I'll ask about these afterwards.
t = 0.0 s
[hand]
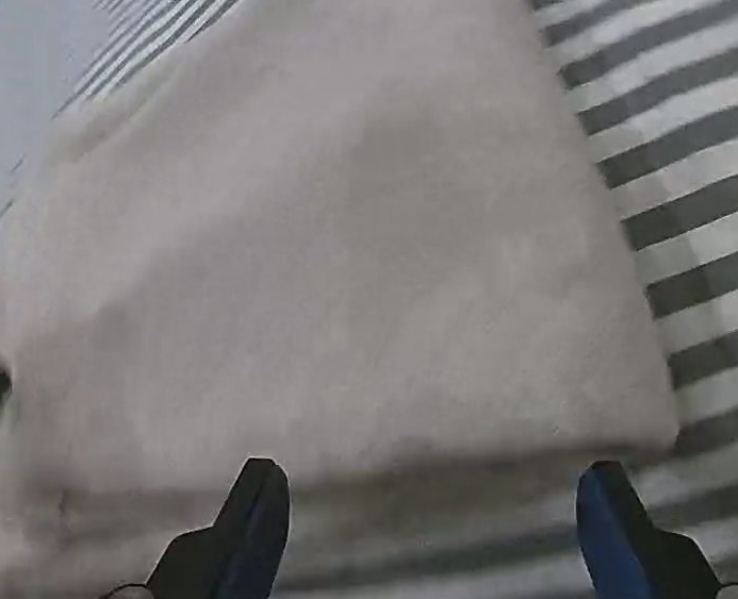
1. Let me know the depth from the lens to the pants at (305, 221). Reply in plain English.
Estimated at 17.4 cm.
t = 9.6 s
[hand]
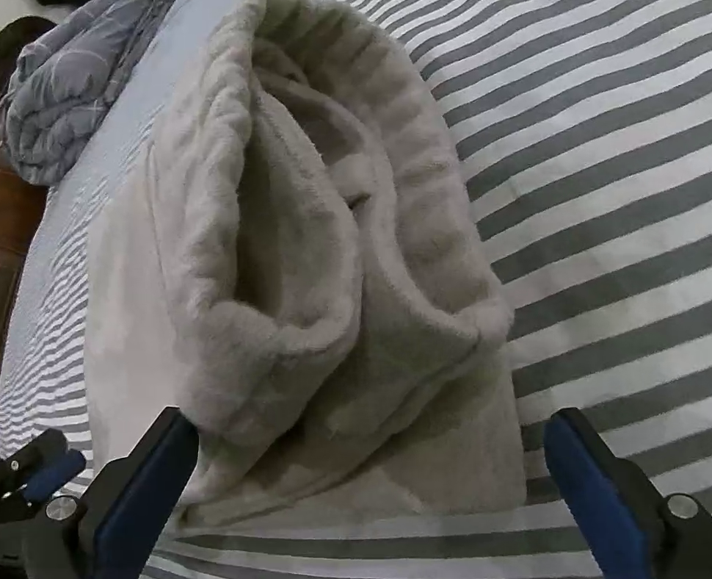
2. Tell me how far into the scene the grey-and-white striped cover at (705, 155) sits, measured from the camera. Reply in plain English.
The camera is 9.7 cm from the grey-and-white striped cover at (705, 155).
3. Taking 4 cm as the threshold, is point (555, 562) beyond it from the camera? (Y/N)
Y.
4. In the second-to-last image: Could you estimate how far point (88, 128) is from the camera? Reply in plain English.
Its depth is about 29.1 cm.
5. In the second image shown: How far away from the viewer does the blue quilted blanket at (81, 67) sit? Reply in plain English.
87.8 cm or so.
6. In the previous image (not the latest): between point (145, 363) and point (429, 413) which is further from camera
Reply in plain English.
I think point (145, 363).
